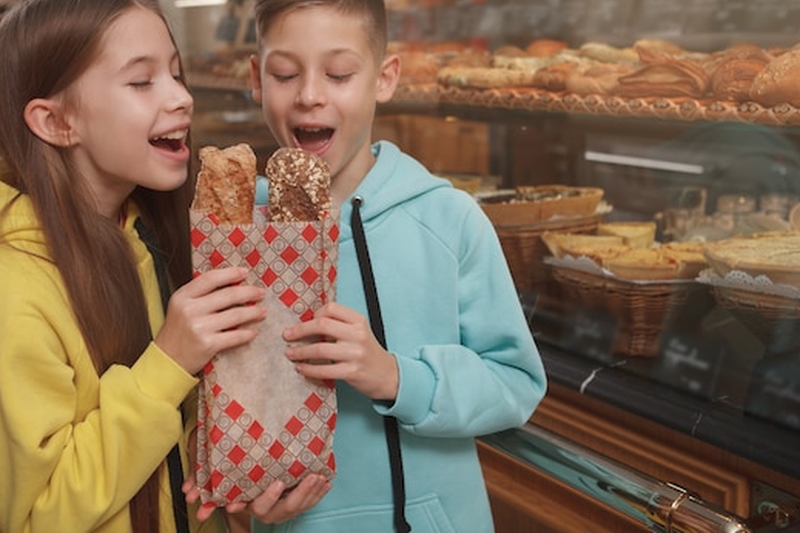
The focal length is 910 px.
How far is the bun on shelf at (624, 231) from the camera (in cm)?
203.7
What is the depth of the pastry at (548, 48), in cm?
252.0
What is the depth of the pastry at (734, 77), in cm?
180.7
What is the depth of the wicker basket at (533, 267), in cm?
211.9
